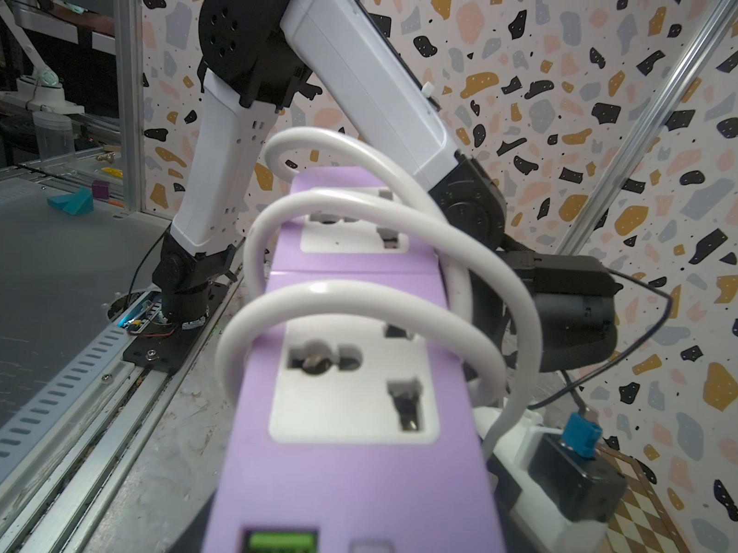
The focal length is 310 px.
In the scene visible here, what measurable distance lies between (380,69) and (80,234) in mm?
647

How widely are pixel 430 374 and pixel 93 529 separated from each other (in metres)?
0.369

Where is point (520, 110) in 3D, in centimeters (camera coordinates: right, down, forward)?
(31.6, -32.7, 66.7)

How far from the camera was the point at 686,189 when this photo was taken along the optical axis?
0.591m

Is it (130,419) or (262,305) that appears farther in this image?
(130,419)

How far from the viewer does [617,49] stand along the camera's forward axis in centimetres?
62.3

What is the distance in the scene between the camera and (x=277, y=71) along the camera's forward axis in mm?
284

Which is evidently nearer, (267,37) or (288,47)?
(267,37)

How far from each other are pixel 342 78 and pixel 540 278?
205mm

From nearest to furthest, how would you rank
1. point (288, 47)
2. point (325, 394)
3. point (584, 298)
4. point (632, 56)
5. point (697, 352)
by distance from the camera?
1. point (325, 394)
2. point (584, 298)
3. point (288, 47)
4. point (697, 352)
5. point (632, 56)

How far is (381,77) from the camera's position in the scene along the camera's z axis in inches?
8.95

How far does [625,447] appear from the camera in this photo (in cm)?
58.4

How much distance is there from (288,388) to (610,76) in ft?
2.825

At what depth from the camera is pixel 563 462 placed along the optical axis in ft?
0.554

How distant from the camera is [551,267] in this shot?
0.759 ft

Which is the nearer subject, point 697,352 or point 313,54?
point 313,54

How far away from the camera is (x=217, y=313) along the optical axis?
514mm

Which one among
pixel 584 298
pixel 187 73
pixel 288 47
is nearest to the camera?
pixel 584 298

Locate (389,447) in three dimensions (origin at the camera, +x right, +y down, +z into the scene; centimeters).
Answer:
(0.4, 2.9, 5.7)

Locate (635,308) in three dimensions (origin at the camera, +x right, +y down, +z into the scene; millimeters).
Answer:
(511, 57, 623)

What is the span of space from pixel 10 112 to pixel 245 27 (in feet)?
4.090

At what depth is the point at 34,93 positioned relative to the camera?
0.902 m

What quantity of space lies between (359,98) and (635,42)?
2.316ft
